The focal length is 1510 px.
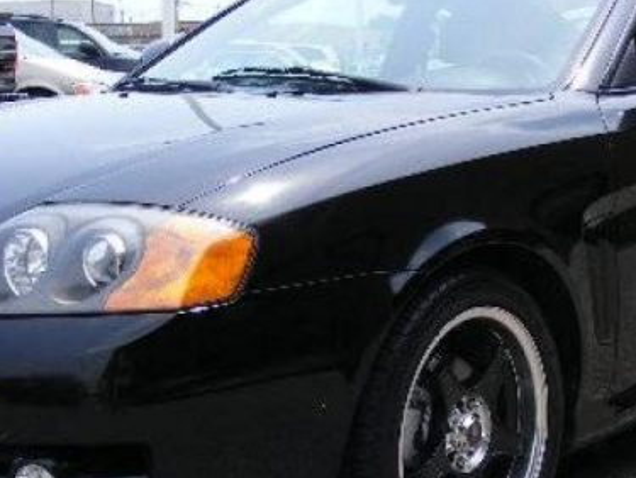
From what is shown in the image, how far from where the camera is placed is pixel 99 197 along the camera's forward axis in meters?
2.87

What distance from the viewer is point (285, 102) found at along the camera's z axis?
3516mm

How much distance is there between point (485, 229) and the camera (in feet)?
10.2

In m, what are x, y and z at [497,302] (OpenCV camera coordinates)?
(0.38, 0.13, 3.17)

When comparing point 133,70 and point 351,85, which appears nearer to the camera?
point 351,85

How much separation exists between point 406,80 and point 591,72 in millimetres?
448

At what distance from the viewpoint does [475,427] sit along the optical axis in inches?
127

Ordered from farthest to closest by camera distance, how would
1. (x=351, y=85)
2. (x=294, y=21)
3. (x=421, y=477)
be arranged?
(x=294, y=21) → (x=351, y=85) → (x=421, y=477)

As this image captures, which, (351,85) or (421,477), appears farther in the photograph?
(351,85)

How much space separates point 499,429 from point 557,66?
3.12 feet

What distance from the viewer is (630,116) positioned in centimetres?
363

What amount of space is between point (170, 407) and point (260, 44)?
184 cm

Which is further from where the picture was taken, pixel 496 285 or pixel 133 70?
pixel 133 70

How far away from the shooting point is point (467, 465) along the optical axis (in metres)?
3.20

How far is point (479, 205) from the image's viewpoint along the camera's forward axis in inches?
123

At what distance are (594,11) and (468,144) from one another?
0.87 m

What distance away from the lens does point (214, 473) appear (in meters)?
2.70

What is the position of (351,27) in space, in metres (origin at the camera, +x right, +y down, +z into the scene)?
(0.09, -0.57, 4.10)

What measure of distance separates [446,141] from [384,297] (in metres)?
0.44

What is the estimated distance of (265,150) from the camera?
3000 mm

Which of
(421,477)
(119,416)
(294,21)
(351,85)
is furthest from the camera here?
(294,21)

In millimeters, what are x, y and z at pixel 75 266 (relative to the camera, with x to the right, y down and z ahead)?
(-438, 51, 2720)

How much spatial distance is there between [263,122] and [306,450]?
0.80 meters
